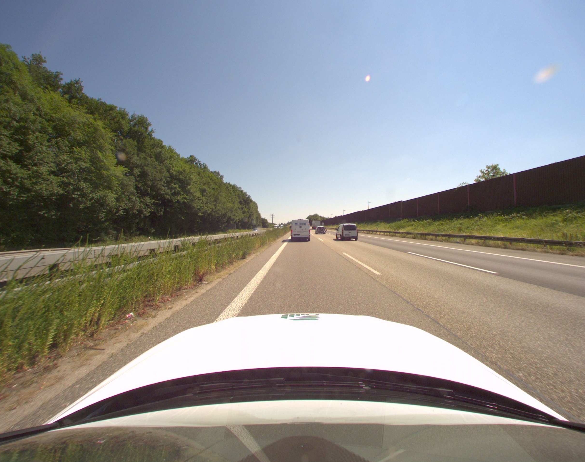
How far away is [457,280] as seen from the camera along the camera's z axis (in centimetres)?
628

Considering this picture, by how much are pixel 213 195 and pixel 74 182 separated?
4107 cm

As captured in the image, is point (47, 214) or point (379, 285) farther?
point (47, 214)

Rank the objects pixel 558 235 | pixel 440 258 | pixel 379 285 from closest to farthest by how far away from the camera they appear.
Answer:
pixel 379 285 < pixel 440 258 < pixel 558 235

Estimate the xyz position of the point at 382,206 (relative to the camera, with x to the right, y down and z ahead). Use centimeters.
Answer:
(2214, -606, 5678)

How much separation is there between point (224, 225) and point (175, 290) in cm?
7685

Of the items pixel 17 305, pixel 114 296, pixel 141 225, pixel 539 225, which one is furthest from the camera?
pixel 141 225

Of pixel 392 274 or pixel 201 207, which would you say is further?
pixel 201 207

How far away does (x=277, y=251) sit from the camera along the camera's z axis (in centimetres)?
1431

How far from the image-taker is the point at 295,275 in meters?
7.35

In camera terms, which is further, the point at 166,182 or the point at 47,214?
the point at 166,182

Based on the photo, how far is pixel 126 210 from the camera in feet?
112

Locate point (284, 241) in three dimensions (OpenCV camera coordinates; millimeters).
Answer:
(-838, 1083, 24019)

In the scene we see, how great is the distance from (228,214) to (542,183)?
73589mm

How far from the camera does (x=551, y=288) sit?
17.7 feet

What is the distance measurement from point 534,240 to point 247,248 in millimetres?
16566

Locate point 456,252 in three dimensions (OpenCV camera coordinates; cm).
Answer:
(899, 117, 1260)

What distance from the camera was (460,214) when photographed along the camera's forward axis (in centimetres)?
2789

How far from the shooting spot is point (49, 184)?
21.1 metres

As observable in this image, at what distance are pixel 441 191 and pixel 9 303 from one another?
4046 cm

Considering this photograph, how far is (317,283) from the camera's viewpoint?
6.20 m

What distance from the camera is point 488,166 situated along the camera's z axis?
1728 inches

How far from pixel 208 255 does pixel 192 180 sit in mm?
46599
